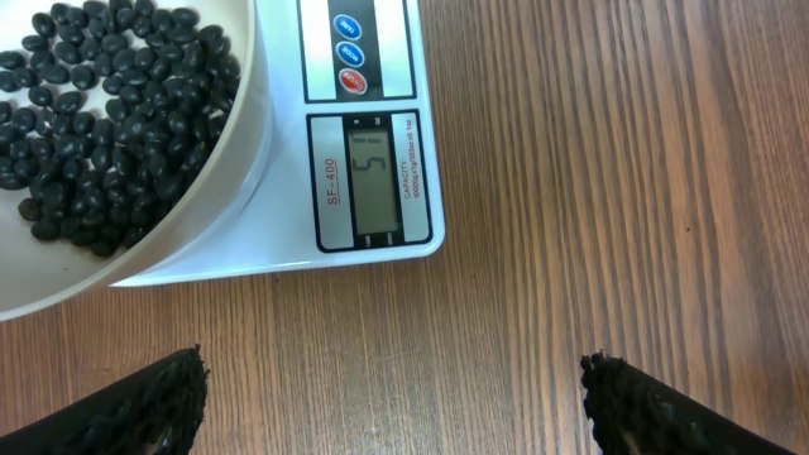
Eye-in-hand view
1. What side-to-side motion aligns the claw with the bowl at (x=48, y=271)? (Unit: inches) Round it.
6 to the left
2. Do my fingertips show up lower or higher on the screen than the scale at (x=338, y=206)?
lower
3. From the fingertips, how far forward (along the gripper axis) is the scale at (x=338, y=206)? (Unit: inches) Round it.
4
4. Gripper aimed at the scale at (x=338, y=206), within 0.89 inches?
nope
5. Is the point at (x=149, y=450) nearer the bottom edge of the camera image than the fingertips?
yep
